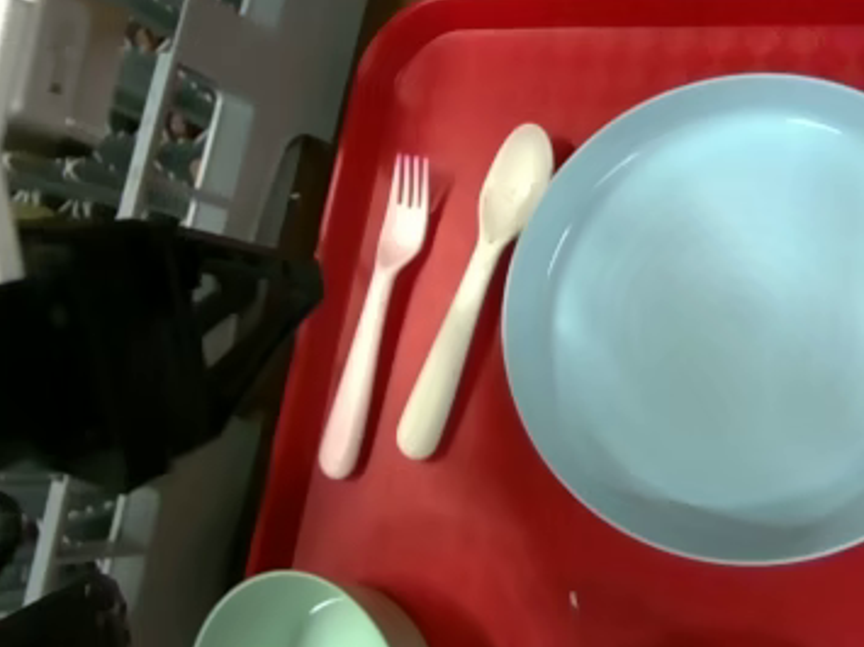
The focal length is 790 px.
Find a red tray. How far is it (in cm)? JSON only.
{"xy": [587, 631], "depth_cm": 31.9}
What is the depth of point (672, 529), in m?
0.30
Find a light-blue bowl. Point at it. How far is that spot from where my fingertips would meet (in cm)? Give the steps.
Where the fingertips would meet: pixel (504, 615), depth ≈ 9.5 cm
Light-blue bowl: pixel (760, 305), depth ≈ 30.2 cm
Forward = object depth - fingertip depth = 30.2 - 9.5 = 20.7 cm
Right of the fingertips ≈ 9.7 cm
Down from the fingertips ≈ -4.3 cm
Straight-line distance = √(forward² + right² + down²) = √(20.7² + 9.7² + (-4.3)²) = 23.3 cm
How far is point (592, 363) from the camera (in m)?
0.33
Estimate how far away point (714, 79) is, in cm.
31.0
